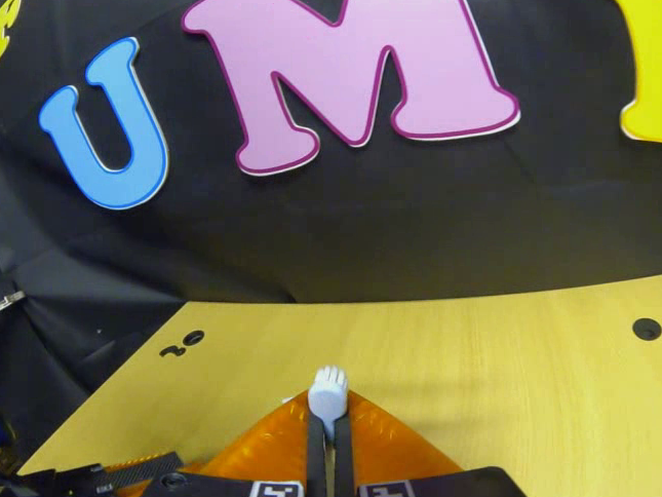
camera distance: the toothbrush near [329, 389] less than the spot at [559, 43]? Yes.
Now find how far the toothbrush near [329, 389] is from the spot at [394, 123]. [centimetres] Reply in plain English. Measured point to point, the spot at [394, 123] and the toothbrush near [329, 389] are 31.7 cm apart.
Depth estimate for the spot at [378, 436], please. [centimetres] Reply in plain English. From where the picture was taken, the spot at [378, 436] is about 9.7 cm away.
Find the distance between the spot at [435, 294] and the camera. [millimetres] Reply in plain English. Measured from the camera, the spot at [435, 294] is 512 mm away.
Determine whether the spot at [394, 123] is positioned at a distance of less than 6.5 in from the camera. No.
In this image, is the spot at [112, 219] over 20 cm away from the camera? Yes.
